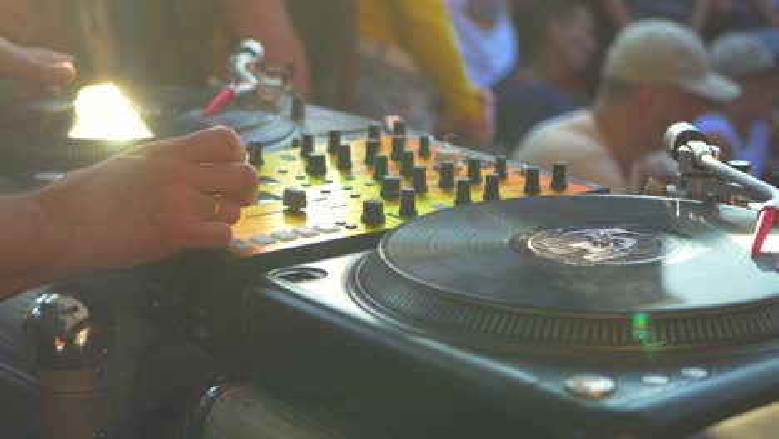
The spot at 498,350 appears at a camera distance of 109 centimetres.
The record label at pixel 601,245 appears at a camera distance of 121 centimetres.
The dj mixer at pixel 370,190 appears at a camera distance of 143 centimetres.
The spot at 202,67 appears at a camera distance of 206 centimetres.
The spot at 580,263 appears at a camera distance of 117 centimetres.
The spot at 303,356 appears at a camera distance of 118 centimetres.
